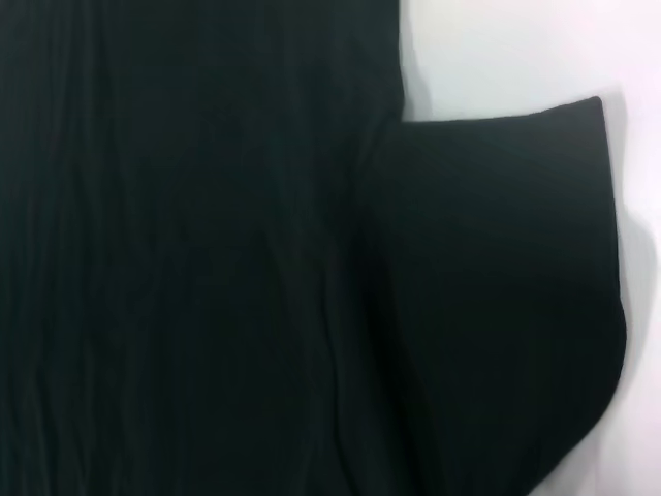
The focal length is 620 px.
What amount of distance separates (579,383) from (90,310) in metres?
0.26

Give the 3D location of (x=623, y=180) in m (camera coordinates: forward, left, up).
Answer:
(0.207, -0.094, 0.023)

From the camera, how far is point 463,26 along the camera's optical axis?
25.4 centimetres

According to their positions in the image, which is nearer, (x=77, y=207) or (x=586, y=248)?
(x=586, y=248)

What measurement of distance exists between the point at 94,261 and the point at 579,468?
27.1cm

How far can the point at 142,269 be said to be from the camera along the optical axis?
33.0 centimetres

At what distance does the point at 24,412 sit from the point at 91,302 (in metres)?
0.08

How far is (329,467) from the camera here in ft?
0.79

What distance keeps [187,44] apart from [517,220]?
0.22 meters

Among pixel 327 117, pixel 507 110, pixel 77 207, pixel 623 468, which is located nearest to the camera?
pixel 623 468

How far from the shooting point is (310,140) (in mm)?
284

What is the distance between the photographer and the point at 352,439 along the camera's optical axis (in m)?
0.24

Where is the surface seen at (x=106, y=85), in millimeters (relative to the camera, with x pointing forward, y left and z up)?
(385, 140, 100)

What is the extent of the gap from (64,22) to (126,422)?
0.917 ft

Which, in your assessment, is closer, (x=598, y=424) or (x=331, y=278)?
(x=598, y=424)

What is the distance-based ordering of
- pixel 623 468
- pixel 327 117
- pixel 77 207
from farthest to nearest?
1. pixel 77 207
2. pixel 327 117
3. pixel 623 468

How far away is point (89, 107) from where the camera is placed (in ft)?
1.27

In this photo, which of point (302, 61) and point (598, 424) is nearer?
point (598, 424)

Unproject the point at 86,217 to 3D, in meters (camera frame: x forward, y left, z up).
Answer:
(0.369, 0.146, 0.019)

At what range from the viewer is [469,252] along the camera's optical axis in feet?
0.76

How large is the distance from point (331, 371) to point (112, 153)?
8.00 inches

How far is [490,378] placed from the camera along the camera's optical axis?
216mm

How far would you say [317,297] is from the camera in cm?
26.1
